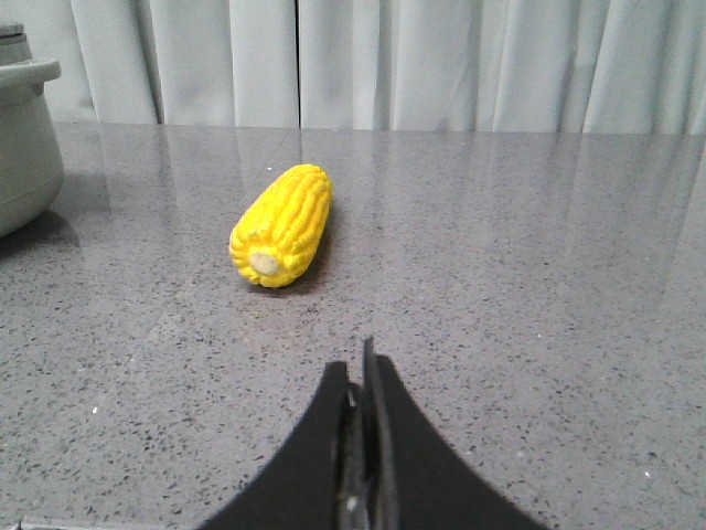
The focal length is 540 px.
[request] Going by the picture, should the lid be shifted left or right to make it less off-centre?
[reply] right
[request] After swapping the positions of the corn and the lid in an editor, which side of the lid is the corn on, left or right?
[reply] left
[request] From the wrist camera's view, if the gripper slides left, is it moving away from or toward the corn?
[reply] toward
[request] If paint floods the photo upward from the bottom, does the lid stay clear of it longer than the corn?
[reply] yes
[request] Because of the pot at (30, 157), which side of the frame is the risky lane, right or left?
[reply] left
